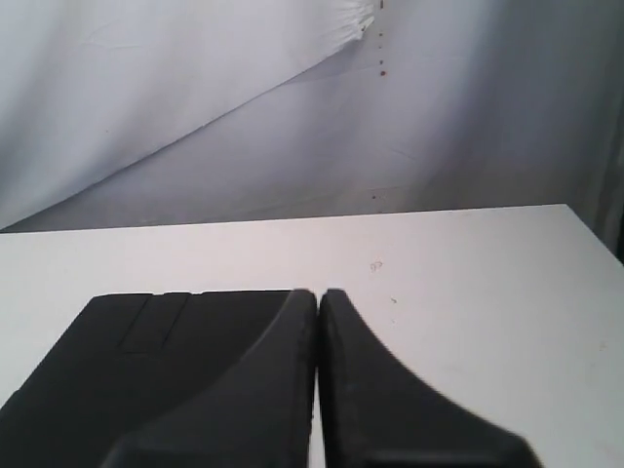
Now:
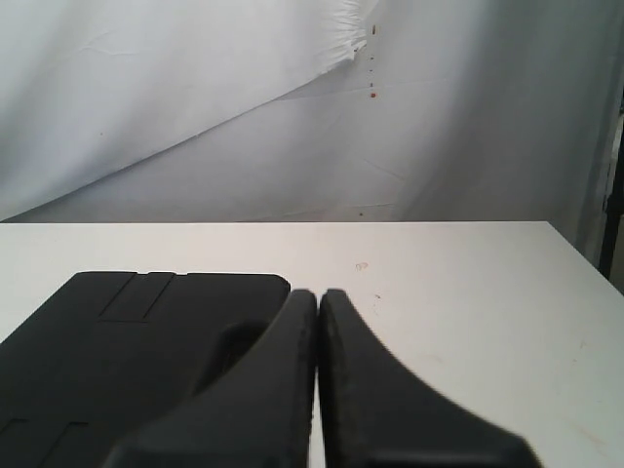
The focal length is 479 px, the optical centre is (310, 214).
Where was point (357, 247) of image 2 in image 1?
[372, 244]
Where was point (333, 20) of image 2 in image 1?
out of view
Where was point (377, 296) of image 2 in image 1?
[395, 301]
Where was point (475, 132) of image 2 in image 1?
[490, 107]
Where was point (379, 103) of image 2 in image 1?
[390, 82]
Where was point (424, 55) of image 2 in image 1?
[435, 29]
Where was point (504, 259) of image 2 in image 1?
[524, 252]
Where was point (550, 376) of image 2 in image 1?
[574, 387]
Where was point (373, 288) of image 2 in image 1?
[391, 291]
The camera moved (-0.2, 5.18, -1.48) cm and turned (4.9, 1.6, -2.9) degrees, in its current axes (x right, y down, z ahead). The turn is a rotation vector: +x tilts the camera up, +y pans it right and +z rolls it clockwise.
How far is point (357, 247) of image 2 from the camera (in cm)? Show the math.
In image 1: (372, 244)
Lens distortion: small
With the camera's turn undone = (372, 244) rotated by (-4.9, -1.6, 2.9) degrees = (356, 288)
Parallax in y = 288 - 247 = 41 px
Pixels from centre = 288 - 214 = 74 px
Depth = (focal length * move down - pixels from centre * move ahead) / parallax = (479 * 5.18 - 74 * (-1.48)) / 41 = (2481.22 - (-109.52)) / 41 = 2590.74 / 41 = 63.2 cm
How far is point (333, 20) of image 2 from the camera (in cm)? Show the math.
In image 1: out of view, so can't triangulate
Depth ~ 81.1 cm
